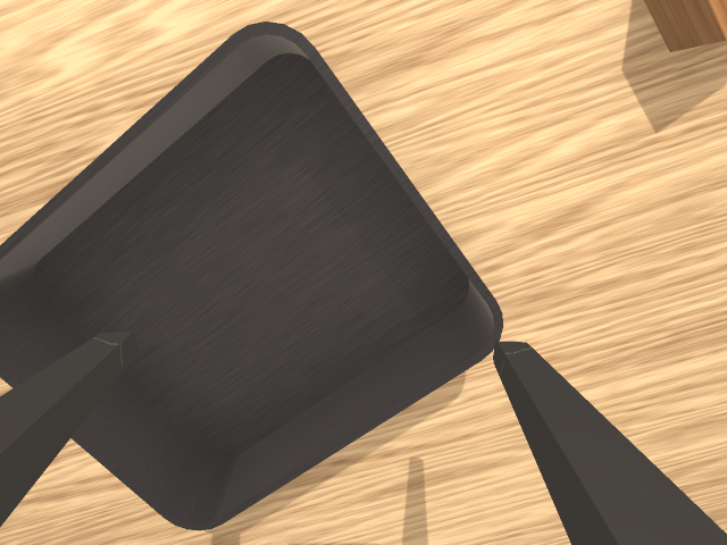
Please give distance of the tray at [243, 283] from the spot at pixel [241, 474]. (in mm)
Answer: 94 millimetres
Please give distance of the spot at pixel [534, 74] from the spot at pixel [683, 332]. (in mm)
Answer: 145 millimetres
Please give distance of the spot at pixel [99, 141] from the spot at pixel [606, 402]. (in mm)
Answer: 271 millimetres
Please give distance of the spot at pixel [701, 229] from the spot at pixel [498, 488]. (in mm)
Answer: 167 millimetres
